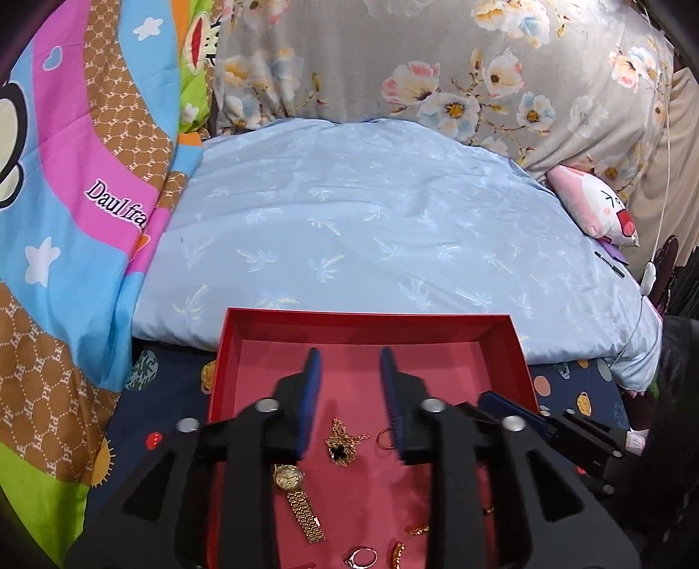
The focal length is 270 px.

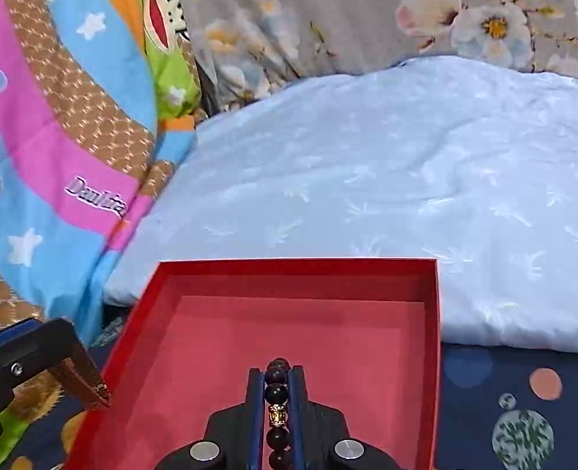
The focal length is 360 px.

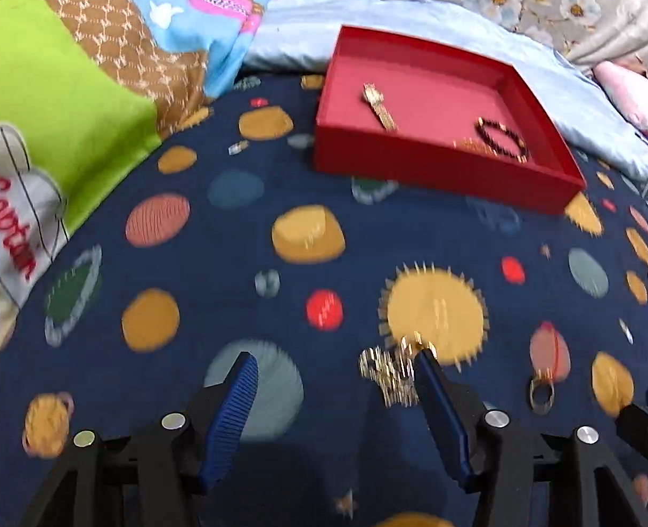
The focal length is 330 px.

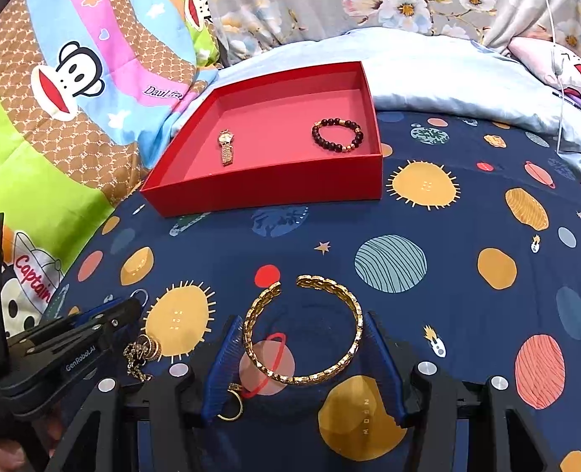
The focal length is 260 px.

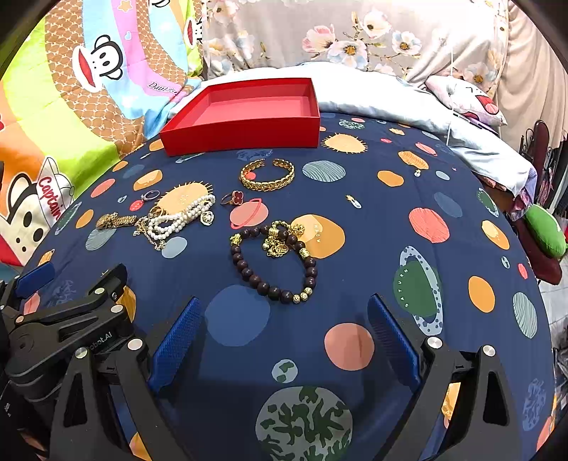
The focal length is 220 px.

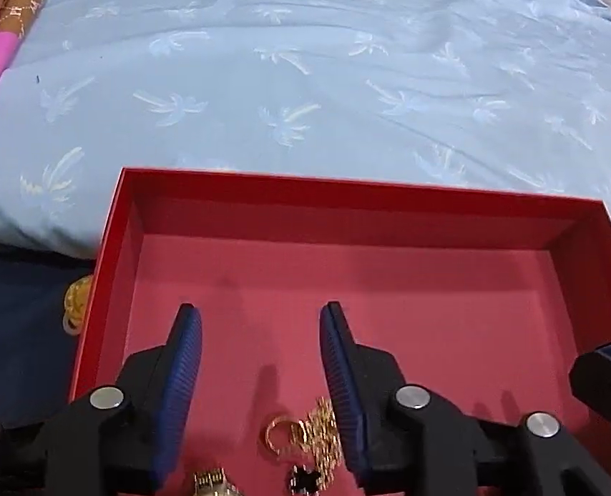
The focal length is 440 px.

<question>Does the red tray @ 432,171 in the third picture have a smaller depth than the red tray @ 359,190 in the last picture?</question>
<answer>no</answer>
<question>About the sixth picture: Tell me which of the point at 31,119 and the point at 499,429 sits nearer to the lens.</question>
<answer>point at 499,429</answer>
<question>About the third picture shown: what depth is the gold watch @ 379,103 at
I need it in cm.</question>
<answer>30.8</answer>
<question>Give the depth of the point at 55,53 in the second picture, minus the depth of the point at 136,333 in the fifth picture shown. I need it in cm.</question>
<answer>39.3</answer>
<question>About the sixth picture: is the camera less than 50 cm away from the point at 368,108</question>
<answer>yes</answer>
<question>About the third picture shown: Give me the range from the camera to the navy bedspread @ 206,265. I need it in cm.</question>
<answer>18.6</answer>
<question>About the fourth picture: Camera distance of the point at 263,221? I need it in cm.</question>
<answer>22.4</answer>
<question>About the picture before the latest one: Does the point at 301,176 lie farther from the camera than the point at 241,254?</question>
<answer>yes</answer>
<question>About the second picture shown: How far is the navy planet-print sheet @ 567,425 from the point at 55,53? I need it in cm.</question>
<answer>86.0</answer>
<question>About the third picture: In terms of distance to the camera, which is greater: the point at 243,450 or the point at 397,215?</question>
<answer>point at 397,215</answer>
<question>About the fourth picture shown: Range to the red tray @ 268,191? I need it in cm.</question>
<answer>21.9</answer>
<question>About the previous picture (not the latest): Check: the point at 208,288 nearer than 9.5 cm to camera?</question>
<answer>no</answer>
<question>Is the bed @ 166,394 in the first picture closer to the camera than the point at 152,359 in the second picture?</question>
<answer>yes</answer>
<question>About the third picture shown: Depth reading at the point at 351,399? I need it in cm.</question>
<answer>14.5</answer>
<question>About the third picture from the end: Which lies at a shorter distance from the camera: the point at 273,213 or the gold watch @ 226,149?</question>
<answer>point at 273,213</answer>
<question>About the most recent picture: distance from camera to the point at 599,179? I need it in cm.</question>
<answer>30.0</answer>
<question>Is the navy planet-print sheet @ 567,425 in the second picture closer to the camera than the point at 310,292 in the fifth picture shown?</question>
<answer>no</answer>
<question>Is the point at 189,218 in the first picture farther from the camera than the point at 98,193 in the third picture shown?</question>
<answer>yes</answer>
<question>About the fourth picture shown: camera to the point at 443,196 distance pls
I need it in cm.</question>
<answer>19.7</answer>
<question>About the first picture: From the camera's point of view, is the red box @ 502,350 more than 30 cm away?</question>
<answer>no</answer>
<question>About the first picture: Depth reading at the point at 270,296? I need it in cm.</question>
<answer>25.6</answer>
